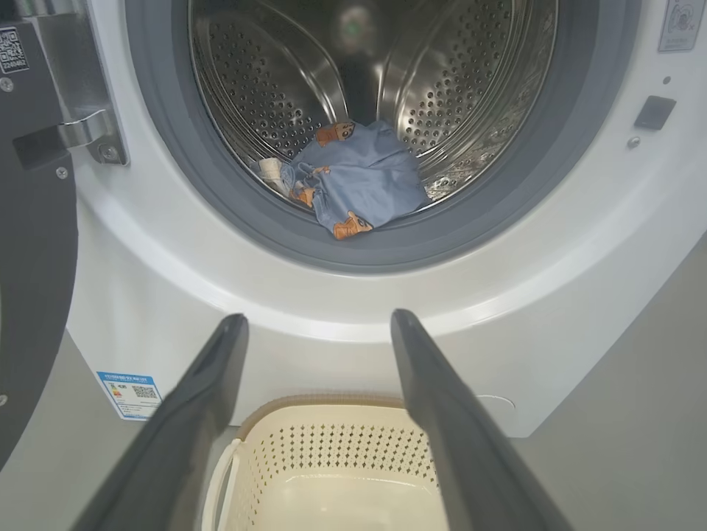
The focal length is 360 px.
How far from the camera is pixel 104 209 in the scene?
0.887 ft

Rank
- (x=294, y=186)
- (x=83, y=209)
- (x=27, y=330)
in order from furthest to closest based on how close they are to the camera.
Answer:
(x=294, y=186) > (x=83, y=209) > (x=27, y=330)

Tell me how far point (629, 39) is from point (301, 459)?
517mm

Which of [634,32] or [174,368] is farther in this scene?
[174,368]

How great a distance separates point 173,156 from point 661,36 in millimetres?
339

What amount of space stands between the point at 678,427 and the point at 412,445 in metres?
0.455

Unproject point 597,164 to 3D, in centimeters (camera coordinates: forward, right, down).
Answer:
(28.3, 18.7, -7.8)

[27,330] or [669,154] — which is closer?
[27,330]

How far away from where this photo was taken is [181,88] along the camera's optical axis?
9.13 inches

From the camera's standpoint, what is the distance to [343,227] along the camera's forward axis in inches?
13.81

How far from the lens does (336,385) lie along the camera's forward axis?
423 mm

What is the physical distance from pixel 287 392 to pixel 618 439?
503 mm

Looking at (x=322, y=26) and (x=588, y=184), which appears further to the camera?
(x=322, y=26)

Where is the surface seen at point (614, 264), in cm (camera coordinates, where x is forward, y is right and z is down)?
(32.4, 22.7, -0.1)

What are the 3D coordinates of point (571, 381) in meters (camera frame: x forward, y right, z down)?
(0.443, 0.258, 0.138)

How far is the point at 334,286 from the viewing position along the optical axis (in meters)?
0.351

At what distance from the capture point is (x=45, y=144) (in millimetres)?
193

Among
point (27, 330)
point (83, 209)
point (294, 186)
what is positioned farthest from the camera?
point (294, 186)

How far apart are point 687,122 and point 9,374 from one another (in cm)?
48.5

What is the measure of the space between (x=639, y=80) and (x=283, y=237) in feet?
0.931

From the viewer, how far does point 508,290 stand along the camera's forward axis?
1.162 feet

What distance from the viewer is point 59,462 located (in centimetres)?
43.1

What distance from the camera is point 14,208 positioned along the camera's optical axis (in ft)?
0.592
